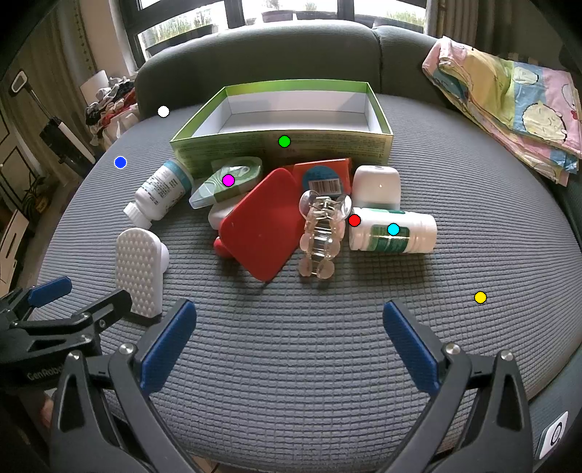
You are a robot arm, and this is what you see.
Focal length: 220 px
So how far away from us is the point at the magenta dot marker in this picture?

Roughly 22.6 cm.

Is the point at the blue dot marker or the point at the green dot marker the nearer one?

The point at the green dot marker.

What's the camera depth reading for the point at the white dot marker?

Roughly 54.0 cm.

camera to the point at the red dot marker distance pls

Roughly 18.3 cm.

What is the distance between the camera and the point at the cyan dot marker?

Roughly 17.6 cm.

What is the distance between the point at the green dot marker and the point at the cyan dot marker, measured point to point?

Roughly 15.0 cm.

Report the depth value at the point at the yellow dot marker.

Roughly 16.2 cm.

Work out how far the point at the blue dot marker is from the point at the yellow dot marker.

Roughly 65.1 cm.

